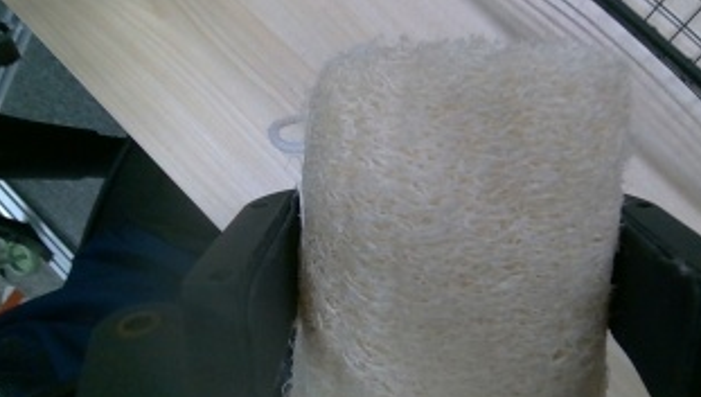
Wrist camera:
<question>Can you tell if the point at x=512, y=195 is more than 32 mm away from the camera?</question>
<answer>Yes.</answer>
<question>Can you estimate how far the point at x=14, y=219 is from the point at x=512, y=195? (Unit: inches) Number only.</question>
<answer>61.4</answer>
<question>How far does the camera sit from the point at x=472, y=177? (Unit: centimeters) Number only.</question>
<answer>7.1</answer>
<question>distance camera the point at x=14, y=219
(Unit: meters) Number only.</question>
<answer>1.353</answer>
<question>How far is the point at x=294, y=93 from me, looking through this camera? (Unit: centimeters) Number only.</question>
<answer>26.0</answer>
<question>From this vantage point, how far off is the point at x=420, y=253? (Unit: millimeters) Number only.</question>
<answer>74</answer>
